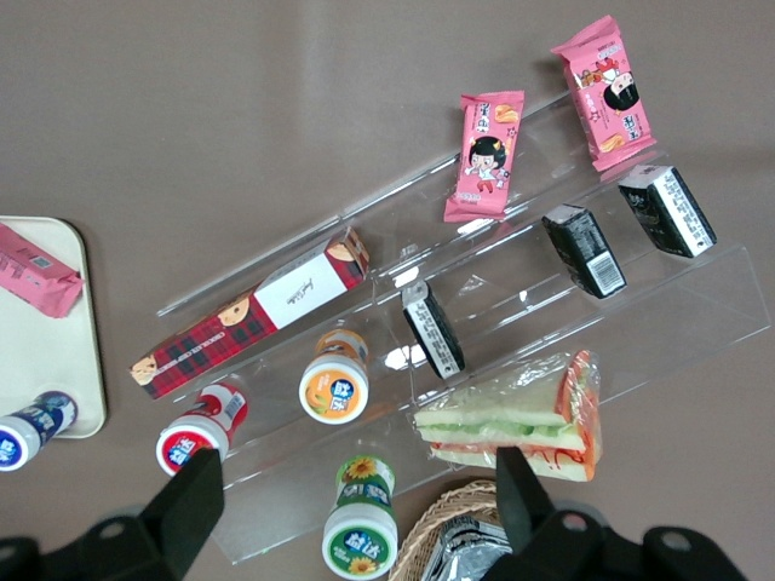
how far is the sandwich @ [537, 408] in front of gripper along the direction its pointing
The sandwich @ [537, 408]: 14.1 centimeters.
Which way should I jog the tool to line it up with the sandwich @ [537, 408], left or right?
Right.
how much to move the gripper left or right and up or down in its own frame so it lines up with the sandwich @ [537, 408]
It's 10.2 centimeters right and 4.1 centimeters down in the gripper's frame.
